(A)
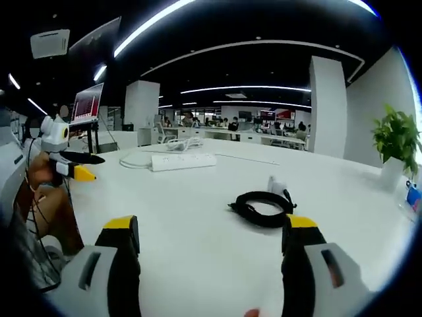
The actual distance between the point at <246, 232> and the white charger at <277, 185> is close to 0.135 metres.
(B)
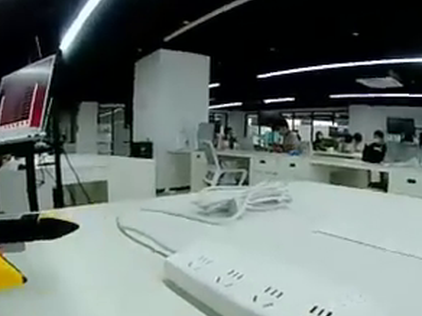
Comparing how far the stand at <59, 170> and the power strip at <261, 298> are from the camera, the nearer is the power strip.
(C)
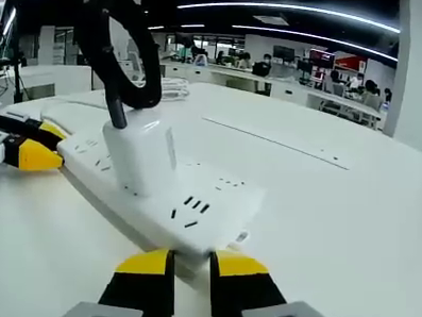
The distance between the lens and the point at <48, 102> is 0.467 metres.
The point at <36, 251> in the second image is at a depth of 0.374 metres.
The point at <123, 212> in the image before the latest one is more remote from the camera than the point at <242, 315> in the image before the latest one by 0.399 metres.
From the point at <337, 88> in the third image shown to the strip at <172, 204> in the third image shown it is 3.682 metres.
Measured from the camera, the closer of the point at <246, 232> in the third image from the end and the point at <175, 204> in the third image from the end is the point at <246, 232> in the third image from the end.
